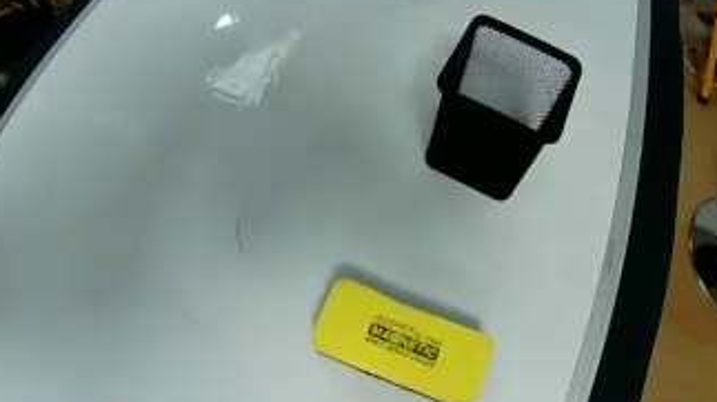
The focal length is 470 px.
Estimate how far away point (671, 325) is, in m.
1.13
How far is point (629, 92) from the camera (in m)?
0.40
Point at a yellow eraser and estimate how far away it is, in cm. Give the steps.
Position in the image: (385, 338)
Edge pixels: (323, 311), (483, 376)
Apparent size = √((483 - 323)² + (376 - 311)²) = 173 px
True size ≈ 10.7 cm
Depth = focal length × true size / apparent size = 470 × 10.7 / 173 = 29.1 cm
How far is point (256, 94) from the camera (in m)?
0.37
